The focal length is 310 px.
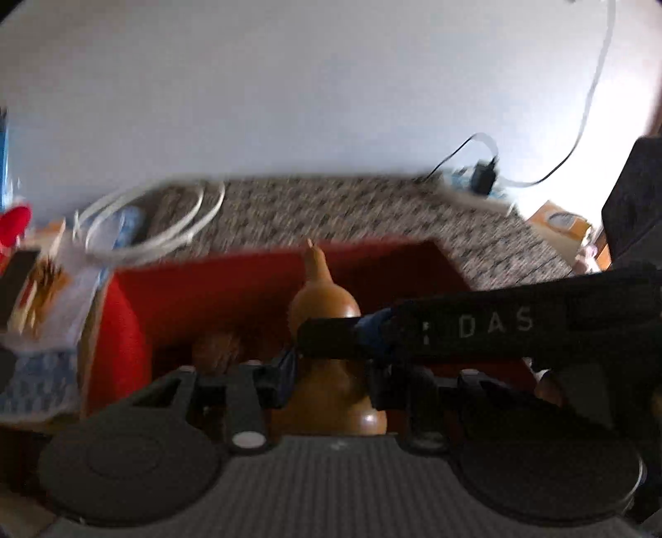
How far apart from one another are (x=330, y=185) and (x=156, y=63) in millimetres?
412

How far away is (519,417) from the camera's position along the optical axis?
0.066 m

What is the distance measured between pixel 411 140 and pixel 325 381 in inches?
23.57

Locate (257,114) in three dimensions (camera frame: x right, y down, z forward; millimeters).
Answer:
(-152, -291, 490)

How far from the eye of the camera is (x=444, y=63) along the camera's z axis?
1.608 feet

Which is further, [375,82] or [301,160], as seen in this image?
[301,160]

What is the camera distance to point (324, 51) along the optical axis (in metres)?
0.440

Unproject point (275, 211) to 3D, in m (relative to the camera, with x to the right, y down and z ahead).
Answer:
(-0.109, -0.103, 0.489)

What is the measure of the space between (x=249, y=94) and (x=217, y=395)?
53.1 centimetres

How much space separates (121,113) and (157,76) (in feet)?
0.318

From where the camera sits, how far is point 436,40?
0.452m

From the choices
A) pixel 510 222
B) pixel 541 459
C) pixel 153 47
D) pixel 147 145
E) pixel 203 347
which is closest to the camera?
pixel 541 459

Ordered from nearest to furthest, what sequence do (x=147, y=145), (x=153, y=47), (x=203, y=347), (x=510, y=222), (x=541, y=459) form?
(x=541, y=459)
(x=203, y=347)
(x=153, y=47)
(x=147, y=145)
(x=510, y=222)

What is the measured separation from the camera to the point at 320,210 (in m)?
0.508

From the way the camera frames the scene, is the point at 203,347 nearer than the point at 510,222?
Yes

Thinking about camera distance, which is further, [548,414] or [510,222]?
[510,222]

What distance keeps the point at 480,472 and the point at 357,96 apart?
1.966ft

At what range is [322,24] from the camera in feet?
1.315

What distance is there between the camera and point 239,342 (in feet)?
0.843

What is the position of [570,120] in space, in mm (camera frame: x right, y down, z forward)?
(679, -457, 637)

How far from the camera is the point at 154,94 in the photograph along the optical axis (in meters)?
0.399

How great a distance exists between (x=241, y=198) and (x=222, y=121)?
15.3 centimetres

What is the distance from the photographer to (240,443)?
0.058 metres
